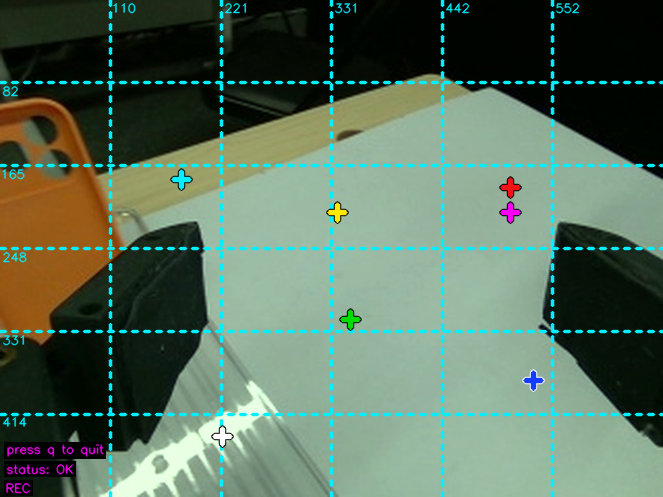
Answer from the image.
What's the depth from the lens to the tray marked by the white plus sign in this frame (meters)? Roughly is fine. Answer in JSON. {"value_m": 0.26}
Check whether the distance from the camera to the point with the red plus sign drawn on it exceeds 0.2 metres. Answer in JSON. {"value": true}
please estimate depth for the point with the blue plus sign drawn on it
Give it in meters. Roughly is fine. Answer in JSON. {"value_m": 0.31}
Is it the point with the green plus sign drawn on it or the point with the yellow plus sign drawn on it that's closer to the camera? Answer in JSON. {"value": "point with the green plus sign drawn on it"}
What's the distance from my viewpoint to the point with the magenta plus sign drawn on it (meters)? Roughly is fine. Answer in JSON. {"value_m": 0.44}
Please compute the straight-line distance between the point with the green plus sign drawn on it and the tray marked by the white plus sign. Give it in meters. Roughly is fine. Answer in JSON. {"value_m": 0.12}
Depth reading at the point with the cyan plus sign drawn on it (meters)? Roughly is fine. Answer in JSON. {"value_m": 0.45}
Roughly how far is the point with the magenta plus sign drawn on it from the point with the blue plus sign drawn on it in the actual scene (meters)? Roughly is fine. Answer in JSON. {"value_m": 0.19}
